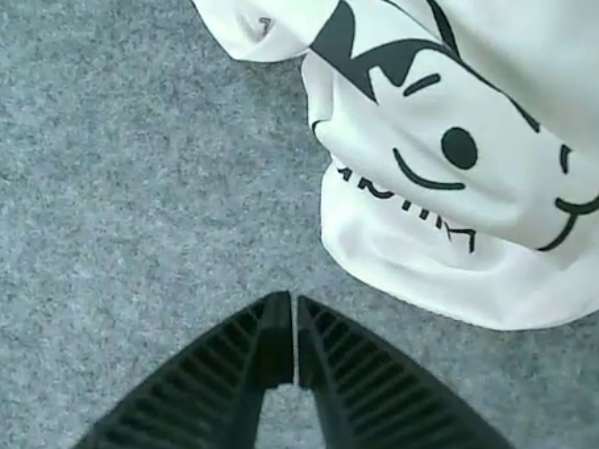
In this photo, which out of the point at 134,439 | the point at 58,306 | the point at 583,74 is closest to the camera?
the point at 134,439

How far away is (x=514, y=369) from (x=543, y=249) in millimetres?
91

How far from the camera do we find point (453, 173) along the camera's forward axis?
0.458ft

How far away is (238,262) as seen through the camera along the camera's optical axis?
23.1cm

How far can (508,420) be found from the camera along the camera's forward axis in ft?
0.724

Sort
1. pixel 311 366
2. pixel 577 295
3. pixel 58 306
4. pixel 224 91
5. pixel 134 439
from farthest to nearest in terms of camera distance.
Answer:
pixel 58 306 > pixel 224 91 > pixel 577 295 > pixel 311 366 > pixel 134 439

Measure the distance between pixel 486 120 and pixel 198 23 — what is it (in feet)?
0.403

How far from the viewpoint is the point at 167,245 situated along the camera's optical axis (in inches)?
9.30

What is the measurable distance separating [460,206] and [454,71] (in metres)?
0.032

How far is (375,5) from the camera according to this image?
14.8 cm

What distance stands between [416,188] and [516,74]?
4.4 cm

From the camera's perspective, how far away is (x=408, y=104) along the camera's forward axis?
0.458ft

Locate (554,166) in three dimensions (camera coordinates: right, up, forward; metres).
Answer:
(0.058, 0.013, 0.133)

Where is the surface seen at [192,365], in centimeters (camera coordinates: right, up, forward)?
(-1.9, -2.5, 10.8)

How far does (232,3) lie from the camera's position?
18.6 cm

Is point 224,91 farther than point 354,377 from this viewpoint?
Yes

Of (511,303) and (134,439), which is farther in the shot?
(511,303)

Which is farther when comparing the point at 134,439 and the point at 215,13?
the point at 215,13

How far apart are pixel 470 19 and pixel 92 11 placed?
14.1cm

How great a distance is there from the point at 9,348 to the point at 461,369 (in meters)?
0.189

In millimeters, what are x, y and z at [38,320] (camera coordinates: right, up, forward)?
(-109, -40, 257)

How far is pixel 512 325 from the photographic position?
0.651ft

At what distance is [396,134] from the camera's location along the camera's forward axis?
14.6 cm
